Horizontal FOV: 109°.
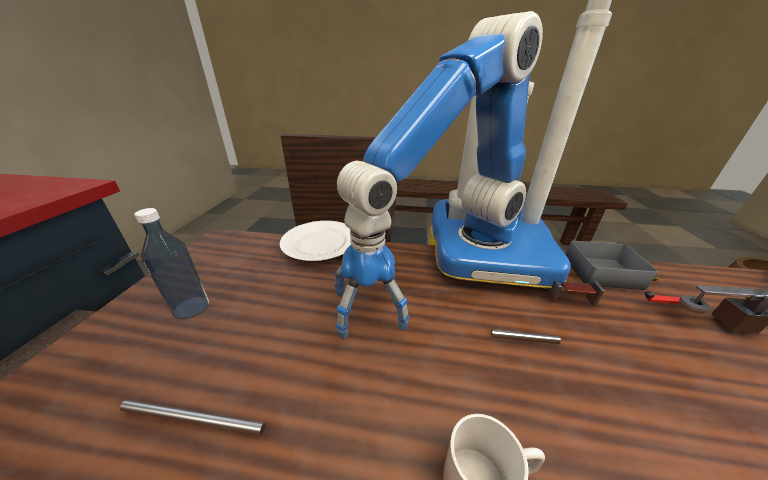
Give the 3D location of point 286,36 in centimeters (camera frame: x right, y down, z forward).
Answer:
(-117.7, -245.7, 330.3)

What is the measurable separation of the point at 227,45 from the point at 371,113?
1.958 meters

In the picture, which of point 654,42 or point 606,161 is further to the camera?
point 606,161

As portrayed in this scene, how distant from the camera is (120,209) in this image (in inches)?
79.87

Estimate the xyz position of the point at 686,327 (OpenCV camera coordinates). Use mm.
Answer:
(654, 189, 591)

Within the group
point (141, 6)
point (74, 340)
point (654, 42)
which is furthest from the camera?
point (654, 42)

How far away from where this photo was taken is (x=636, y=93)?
10.428ft

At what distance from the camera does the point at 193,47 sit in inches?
100.96

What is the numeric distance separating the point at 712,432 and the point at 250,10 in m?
4.588

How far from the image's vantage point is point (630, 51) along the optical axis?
299.5 centimetres

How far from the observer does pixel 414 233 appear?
2.547m

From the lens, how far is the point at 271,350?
0.527m

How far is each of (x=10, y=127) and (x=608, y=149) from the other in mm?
5311

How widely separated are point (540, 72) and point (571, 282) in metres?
3.537

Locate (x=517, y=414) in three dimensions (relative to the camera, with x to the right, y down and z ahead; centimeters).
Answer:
(21.2, 27.7, 43.4)

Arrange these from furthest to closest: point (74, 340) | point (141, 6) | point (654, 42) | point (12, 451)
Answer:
point (654, 42) → point (141, 6) → point (74, 340) → point (12, 451)

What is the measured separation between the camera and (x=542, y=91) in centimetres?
327.8

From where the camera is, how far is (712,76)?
302.0cm

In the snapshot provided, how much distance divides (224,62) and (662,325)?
467.1 cm

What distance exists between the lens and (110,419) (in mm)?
419

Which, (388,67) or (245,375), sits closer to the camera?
(245,375)

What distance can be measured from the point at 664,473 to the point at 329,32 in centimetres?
411.1

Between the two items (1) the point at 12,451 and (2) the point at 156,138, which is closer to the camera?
(1) the point at 12,451
